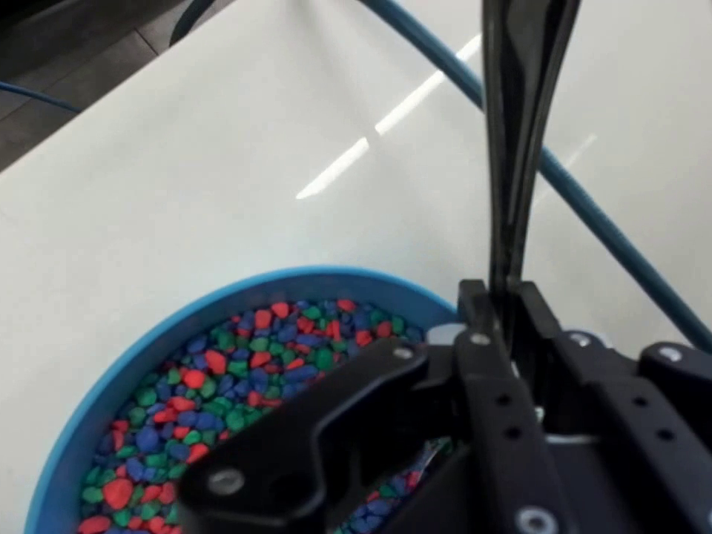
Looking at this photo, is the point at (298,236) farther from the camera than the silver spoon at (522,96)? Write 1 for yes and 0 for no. 1
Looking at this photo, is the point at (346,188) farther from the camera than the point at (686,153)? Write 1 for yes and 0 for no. 0
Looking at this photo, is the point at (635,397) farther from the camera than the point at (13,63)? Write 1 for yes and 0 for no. 0
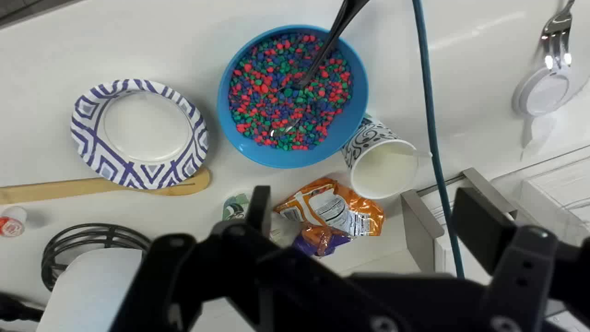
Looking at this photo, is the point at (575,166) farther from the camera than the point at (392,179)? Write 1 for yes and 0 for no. 1
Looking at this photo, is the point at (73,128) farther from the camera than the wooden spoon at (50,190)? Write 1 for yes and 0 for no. 0
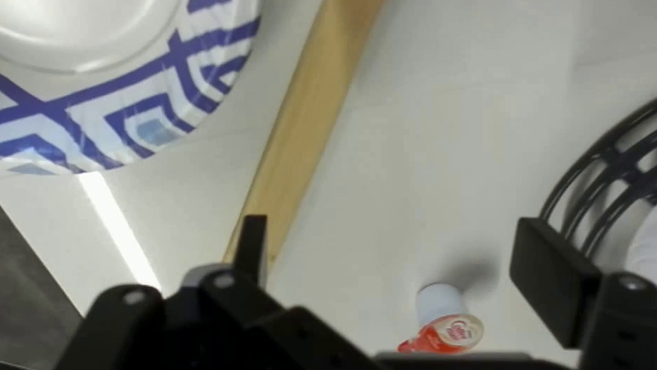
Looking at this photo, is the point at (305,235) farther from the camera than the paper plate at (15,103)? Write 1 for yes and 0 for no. 1
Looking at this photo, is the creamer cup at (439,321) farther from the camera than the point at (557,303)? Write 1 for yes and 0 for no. 1
